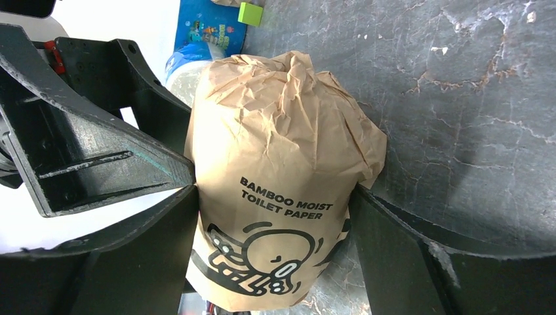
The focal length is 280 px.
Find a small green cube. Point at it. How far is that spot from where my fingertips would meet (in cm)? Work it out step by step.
Where the fingertips would meet: pixel (274, 191), depth ≈ 14.9 cm
Small green cube: pixel (250, 16), depth ≈ 36.6 cm
Forward = object depth - fingertip depth = 36.6 - 14.9 = 21.7 cm
Right of the fingertips ≈ -3.3 cm
Down from the fingertips ≈ -20.1 cm
Distance = √(forward² + right² + down²) = √(21.7² + (-3.3)² + (-20.1)²) = 29.8 cm
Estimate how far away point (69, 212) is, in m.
0.154
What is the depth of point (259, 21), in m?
0.373
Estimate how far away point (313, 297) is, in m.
0.204
